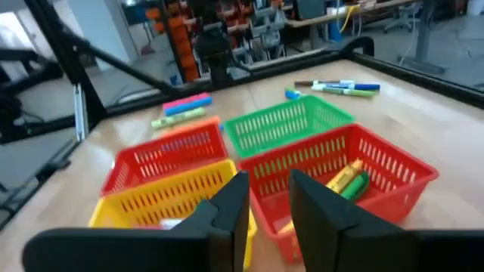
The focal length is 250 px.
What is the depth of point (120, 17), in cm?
390.7
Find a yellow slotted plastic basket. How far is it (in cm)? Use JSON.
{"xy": [167, 199], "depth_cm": 28.6}
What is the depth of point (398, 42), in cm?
320.8
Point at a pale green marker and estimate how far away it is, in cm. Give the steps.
Position in the image: (167, 121)
Opposite edges: (152, 125), (204, 109)
Size in the image = √((204 − 152)² + (125 − 109)²) = 54 px
True size ≈ 12.3 cm
Depth = focal length × true size ÷ size in the image = 250 × 12.3 ÷ 54 = 56.9 cm
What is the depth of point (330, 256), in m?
0.065
